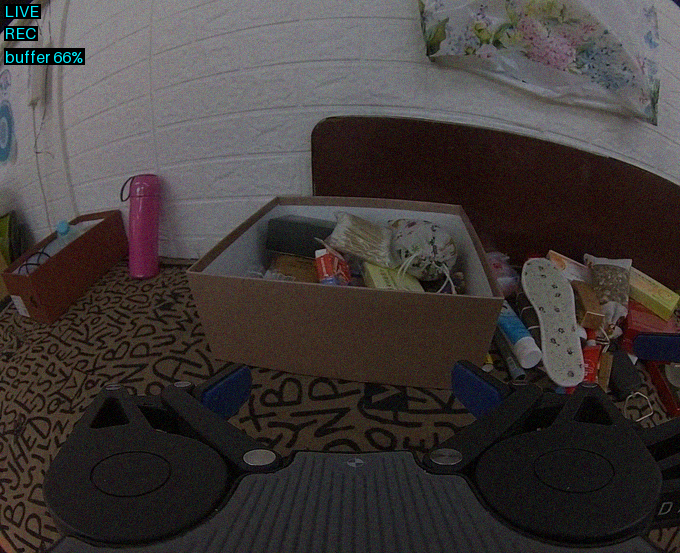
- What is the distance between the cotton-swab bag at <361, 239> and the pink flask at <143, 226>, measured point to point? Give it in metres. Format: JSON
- {"value_m": 0.417}
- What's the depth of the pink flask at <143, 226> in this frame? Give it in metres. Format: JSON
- {"value_m": 0.495}
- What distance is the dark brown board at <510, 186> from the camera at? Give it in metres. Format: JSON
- {"value_m": 0.446}
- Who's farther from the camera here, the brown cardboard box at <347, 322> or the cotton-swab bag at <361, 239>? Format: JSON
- {"value": "cotton-swab bag"}
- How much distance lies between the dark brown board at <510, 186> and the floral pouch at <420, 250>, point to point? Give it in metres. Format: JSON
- {"value_m": 0.220}
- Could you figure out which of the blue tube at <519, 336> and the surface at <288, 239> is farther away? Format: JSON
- {"value": "surface at <288, 239>"}
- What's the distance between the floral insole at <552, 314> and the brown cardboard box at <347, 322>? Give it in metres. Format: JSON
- {"value_m": 0.272}
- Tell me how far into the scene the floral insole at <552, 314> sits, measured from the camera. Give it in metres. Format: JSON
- {"value_m": 0.354}
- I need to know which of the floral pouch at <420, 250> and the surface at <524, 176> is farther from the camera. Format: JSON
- {"value": "surface at <524, 176>"}
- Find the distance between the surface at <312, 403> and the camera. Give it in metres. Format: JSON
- {"value_m": 0.309}
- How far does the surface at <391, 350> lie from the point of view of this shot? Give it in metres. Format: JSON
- {"value_m": 0.294}
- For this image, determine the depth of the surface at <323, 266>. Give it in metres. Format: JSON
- {"value_m": 0.354}
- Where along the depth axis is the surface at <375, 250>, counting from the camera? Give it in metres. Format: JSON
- {"value_m": 0.400}
